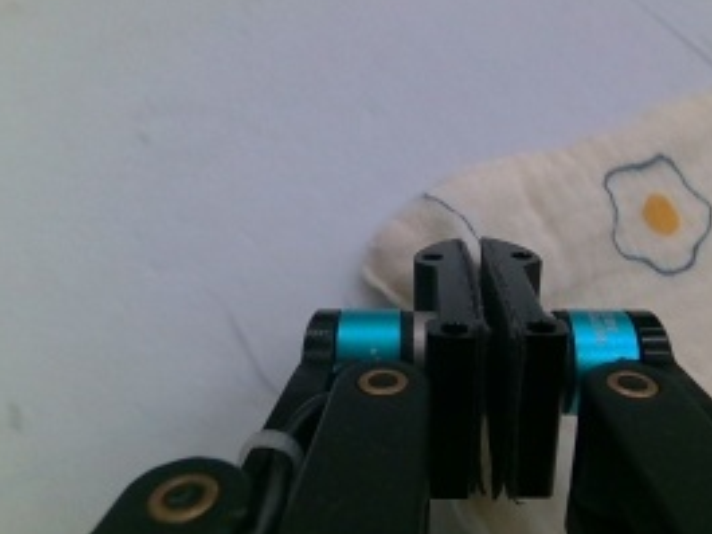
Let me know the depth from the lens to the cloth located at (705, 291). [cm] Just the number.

11.9

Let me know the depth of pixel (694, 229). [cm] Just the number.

12.8

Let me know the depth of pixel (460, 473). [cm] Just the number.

7.8

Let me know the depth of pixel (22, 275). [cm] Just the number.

13.5

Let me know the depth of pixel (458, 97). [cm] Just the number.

15.5

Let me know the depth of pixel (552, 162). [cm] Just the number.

13.7

